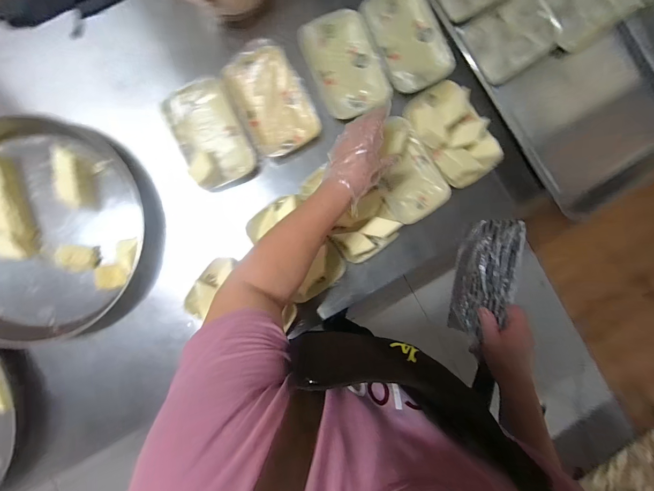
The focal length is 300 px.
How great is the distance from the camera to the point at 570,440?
4.308 ft

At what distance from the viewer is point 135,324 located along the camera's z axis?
22.40 inches

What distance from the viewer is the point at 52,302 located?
1.896 feet

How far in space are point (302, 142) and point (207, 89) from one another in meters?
0.20

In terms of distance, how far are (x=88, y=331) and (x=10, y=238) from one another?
208 mm

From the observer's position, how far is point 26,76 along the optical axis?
0.56 meters

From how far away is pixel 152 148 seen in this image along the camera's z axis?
24.21 inches

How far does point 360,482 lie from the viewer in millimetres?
198

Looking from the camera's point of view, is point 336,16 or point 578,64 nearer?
point 336,16

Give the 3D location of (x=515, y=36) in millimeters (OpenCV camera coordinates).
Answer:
(367, -408, 584)

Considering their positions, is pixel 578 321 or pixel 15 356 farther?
pixel 578 321

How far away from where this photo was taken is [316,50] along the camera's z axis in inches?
22.91

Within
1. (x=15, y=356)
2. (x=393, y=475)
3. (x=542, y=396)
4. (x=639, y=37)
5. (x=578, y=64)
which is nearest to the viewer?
(x=393, y=475)

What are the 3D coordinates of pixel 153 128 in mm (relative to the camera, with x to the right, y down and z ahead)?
(-351, -236, 608)

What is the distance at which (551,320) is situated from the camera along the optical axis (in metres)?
1.51

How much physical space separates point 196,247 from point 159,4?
45.9cm

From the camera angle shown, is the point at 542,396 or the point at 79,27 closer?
the point at 79,27

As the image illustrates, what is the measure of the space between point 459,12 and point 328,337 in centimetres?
65.9

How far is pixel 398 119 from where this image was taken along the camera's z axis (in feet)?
1.79

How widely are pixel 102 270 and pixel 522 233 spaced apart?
738mm

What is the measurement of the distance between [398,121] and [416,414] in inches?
18.50

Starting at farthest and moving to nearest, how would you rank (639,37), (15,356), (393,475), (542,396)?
(542,396), (639,37), (15,356), (393,475)

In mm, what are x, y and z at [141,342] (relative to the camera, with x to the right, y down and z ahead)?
(-358, 186, 579)
